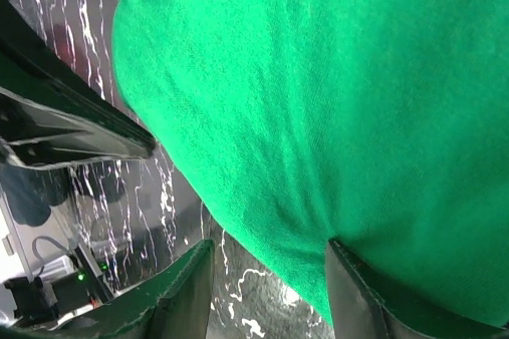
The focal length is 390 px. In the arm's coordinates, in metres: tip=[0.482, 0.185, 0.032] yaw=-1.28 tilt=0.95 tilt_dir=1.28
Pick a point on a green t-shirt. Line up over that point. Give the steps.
Green t-shirt: at (389, 102)
Going straight down, the gripper lands at: (289, 239)
Error right in the picture ≈ 0.035 m
Error up in the picture ≈ 0.057 m
Picture right, in the arm's axes = (cos(yaw), sin(yaw)) = (cos(-1.28), sin(-1.28)) = (0.287, -0.958)
Picture up, in the arm's axes = (-sin(yaw), cos(yaw)) = (0.958, 0.287)
Move = error right * picture right + error up * picture up = 0.035 * (0.287, -0.958) + 0.057 * (0.958, 0.287) = (0.065, -0.017) m
Goal = tip + move = (0.482, 0.185) + (0.065, -0.017) = (0.547, 0.168) m
Distance to move = sqrt(0.065^2 + (-0.017)^2) = 0.067 m
Lined up before moving (within 0.02 m)? 0.067 >= 0.02, so no
